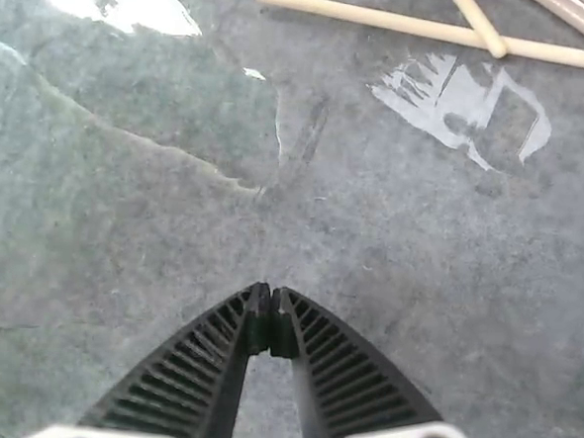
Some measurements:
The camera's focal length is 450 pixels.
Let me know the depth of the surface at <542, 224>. 155 millimeters
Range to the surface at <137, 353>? 165 millimeters
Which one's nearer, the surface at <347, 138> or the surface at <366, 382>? the surface at <366, 382>
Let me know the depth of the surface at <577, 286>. 150 millimeters
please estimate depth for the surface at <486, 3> 173 millimeters
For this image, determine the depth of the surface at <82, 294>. 172 millimeters
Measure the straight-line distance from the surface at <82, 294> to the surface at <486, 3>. 190 millimeters
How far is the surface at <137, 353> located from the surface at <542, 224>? 151 millimeters
